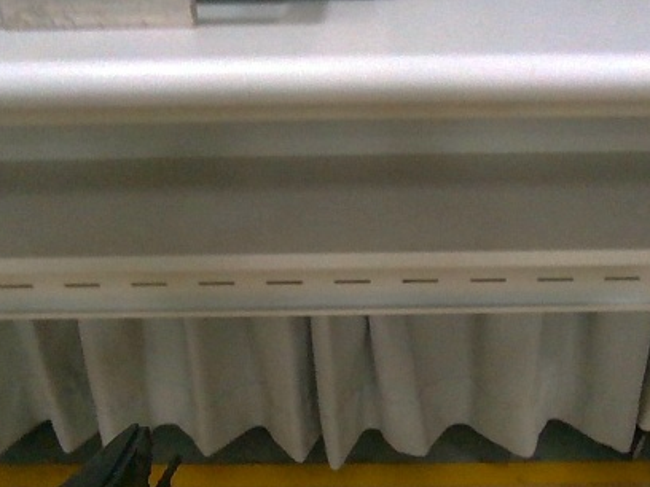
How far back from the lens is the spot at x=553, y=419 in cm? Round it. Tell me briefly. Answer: Roughly 99 centimeters.
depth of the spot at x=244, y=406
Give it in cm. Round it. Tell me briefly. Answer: Approximately 97 centimeters.
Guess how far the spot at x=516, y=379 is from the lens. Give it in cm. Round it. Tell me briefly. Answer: Maybe 90 centimeters.
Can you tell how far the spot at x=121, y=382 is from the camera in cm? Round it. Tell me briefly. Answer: I'd estimate 93 centimeters.
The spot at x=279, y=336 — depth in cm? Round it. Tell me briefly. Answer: 88 centimeters, roughly.
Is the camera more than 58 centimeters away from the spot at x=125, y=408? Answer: yes
